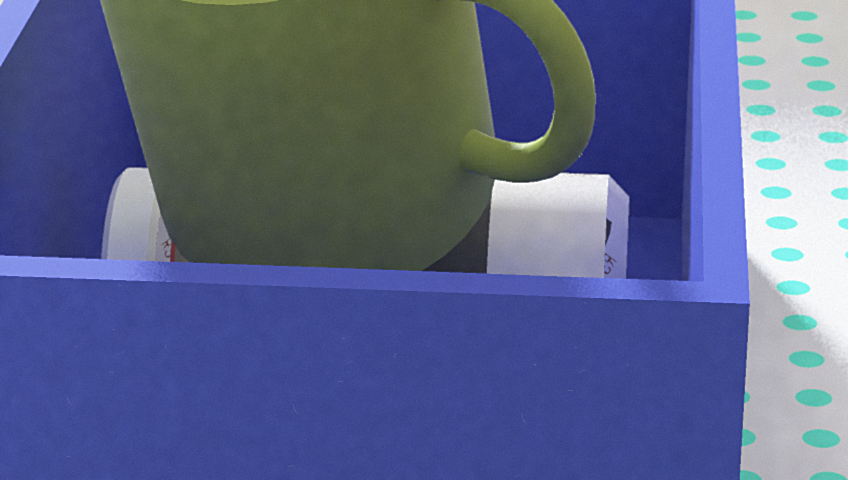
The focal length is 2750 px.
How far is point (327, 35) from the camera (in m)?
0.629
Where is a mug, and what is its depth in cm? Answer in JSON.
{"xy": [333, 123], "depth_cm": 64.9}
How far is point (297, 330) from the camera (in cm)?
60.3
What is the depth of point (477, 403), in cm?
60.7
